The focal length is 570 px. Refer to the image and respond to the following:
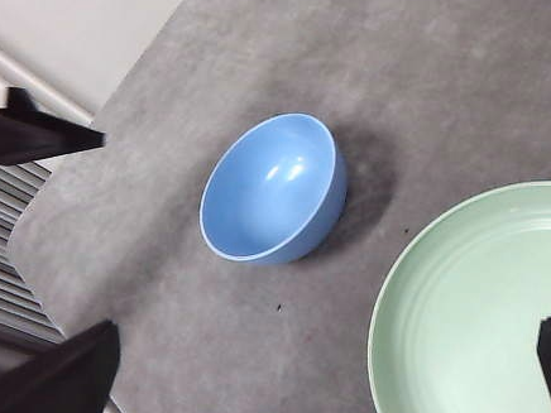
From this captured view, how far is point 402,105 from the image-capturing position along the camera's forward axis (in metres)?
0.48

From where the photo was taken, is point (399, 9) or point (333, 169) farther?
point (399, 9)

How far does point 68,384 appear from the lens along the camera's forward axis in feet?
0.35

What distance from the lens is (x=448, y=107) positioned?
45.1 centimetres

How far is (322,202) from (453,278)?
107 millimetres

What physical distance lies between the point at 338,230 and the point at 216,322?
0.13 m

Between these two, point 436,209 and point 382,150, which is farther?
point 382,150

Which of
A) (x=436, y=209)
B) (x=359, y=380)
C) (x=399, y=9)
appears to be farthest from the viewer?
(x=399, y=9)

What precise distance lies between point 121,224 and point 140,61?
28.0 cm

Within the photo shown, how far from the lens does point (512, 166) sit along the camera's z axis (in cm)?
39.1

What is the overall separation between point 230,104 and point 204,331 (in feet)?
0.87

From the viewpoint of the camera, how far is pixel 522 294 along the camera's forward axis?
0.34 meters

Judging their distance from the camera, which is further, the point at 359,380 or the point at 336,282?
the point at 336,282

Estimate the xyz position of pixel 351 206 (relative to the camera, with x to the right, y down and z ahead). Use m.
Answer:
(0.063, 0.000, 0.466)

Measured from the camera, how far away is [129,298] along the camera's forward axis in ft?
1.92

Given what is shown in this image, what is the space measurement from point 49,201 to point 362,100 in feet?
1.53

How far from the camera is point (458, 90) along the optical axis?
0.45 meters

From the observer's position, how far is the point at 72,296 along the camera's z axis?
645mm

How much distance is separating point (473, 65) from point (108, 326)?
0.41 meters

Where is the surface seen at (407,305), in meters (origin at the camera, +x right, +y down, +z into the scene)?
(0.088, 0.066, 0.376)

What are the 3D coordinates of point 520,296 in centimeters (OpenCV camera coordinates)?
(15.2, 5.6, 34.3)

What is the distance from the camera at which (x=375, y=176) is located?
464mm

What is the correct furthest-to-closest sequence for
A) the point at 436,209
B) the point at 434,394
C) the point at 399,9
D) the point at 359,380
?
1. the point at 399,9
2. the point at 436,209
3. the point at 359,380
4. the point at 434,394
